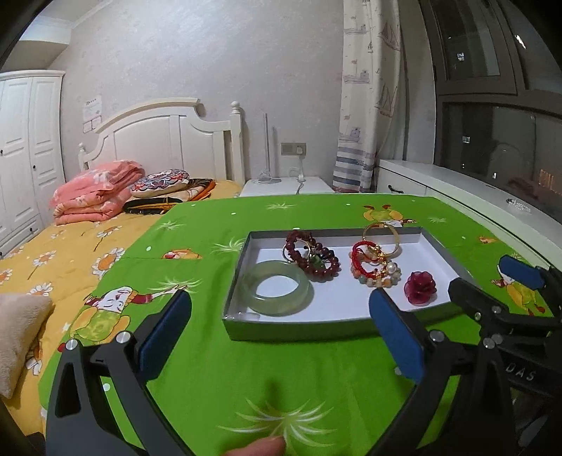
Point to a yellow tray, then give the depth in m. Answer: I can't spot any yellow tray.
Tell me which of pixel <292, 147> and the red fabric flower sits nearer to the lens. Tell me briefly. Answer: The red fabric flower, by the look of it.
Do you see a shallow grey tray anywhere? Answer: yes
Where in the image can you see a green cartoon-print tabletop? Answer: <281, 368>
